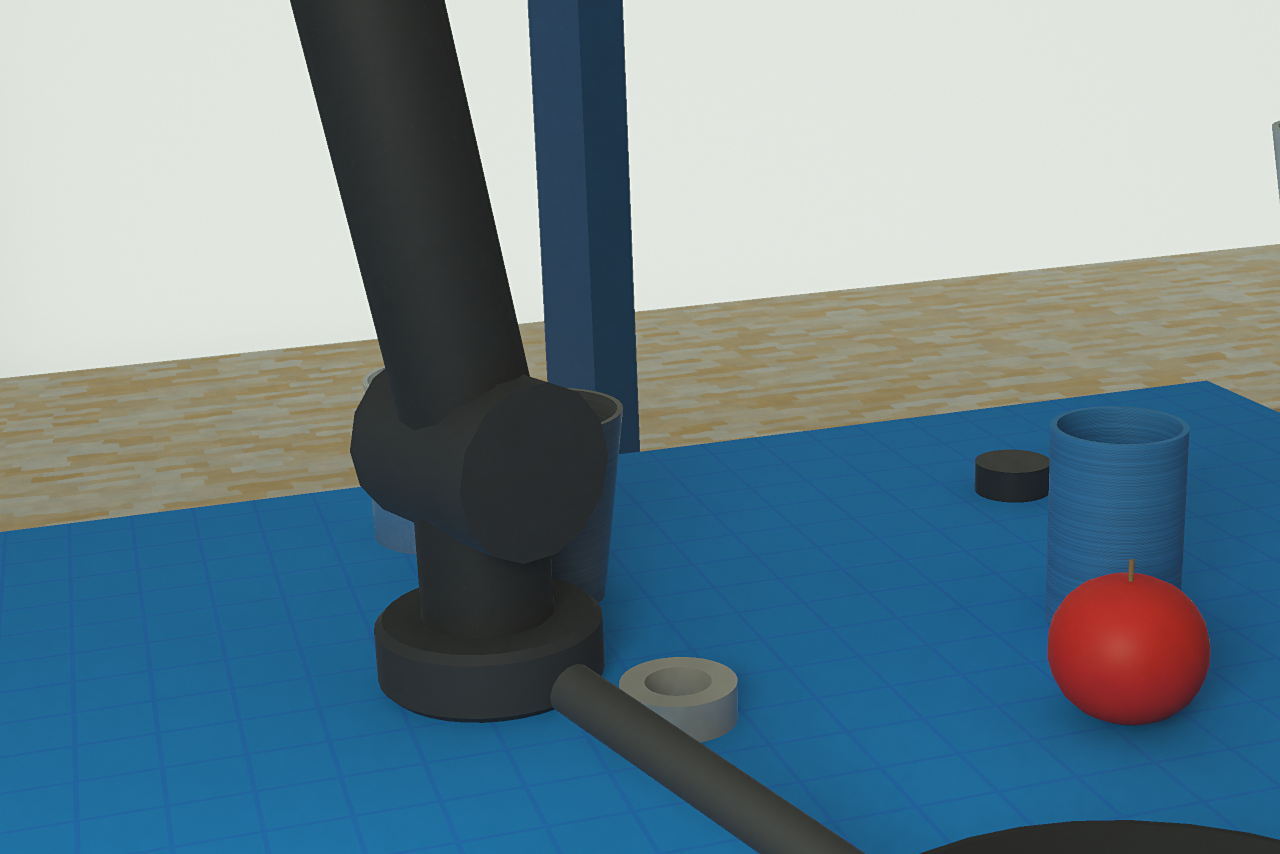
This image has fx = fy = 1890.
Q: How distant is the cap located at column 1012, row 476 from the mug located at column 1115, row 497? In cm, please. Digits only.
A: 22.9
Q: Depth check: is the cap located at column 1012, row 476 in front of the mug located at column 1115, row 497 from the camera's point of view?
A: no
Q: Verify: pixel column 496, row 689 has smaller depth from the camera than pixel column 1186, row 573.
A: yes
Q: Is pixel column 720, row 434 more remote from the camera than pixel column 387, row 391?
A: yes
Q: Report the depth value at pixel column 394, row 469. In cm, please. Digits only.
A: 89.5
